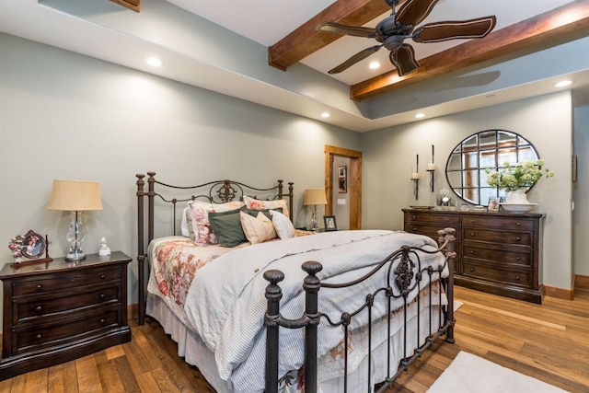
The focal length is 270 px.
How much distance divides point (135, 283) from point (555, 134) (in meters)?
5.28

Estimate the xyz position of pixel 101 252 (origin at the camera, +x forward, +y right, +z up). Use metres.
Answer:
(2.44, -1.74, -0.51)

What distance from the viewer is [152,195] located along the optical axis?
9.09ft

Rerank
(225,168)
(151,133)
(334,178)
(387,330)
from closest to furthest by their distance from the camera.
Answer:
1. (387,330)
2. (151,133)
3. (225,168)
4. (334,178)

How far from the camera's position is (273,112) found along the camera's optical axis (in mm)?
4078

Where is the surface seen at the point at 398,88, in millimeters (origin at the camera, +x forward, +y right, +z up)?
(4203, 1613, 1677)

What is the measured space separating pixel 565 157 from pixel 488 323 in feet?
7.68

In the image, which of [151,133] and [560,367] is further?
[151,133]

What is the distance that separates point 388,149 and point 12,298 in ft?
17.1

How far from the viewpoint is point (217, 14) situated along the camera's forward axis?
265 cm

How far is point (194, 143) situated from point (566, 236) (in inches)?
186

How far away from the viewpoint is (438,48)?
332cm

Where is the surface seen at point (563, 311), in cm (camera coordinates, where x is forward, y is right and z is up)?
(298, 298, -127)

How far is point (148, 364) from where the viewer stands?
2016 millimetres

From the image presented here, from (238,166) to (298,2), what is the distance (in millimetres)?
1981

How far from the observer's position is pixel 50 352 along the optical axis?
1.99 meters

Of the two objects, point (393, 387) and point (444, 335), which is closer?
point (393, 387)

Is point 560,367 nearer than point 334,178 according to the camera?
Yes

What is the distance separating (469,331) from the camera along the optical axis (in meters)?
2.52

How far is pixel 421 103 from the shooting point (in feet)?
13.6

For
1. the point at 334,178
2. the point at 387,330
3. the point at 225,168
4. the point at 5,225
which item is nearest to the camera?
the point at 387,330

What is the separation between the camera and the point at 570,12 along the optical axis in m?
2.48

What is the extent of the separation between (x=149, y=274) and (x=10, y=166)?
1.48 metres
